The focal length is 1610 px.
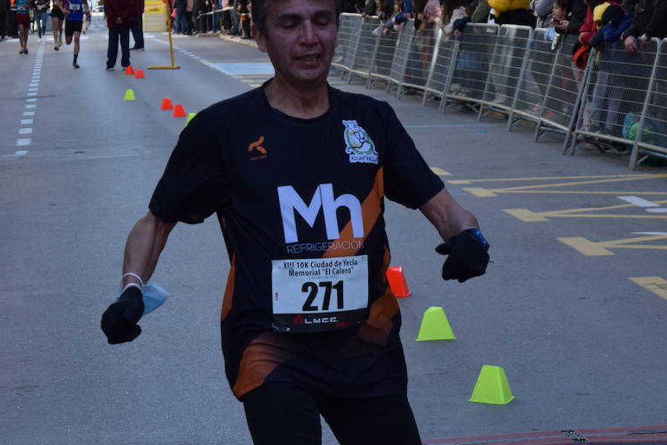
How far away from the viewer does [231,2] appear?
54.9 m

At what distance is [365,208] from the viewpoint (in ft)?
12.4

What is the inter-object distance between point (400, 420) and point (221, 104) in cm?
86

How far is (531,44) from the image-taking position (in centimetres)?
1719

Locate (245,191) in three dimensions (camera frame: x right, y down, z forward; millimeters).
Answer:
(-204, -71, 3754)

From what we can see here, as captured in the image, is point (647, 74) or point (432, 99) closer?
point (647, 74)

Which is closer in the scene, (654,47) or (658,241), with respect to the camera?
(658,241)

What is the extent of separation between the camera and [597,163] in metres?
15.0

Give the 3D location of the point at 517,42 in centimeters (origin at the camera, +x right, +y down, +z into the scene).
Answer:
(204, -199, 1782)

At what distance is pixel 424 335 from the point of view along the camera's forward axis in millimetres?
7908

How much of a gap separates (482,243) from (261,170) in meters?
0.54

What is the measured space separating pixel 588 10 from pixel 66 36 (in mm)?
30770

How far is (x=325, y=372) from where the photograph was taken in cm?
372

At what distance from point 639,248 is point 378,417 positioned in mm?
6895

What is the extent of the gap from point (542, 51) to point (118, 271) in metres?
8.05

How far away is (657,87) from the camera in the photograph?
14.0 m

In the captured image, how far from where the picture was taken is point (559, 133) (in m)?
17.5

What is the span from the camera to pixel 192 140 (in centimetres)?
382

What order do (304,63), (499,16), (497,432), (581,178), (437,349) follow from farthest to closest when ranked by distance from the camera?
(499,16) → (581,178) → (437,349) → (497,432) → (304,63)

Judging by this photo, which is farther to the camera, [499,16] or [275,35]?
[499,16]

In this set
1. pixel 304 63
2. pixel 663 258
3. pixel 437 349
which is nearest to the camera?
pixel 304 63

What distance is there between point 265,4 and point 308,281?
68 cm

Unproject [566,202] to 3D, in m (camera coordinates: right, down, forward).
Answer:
(1.82, -0.16, 12.55)
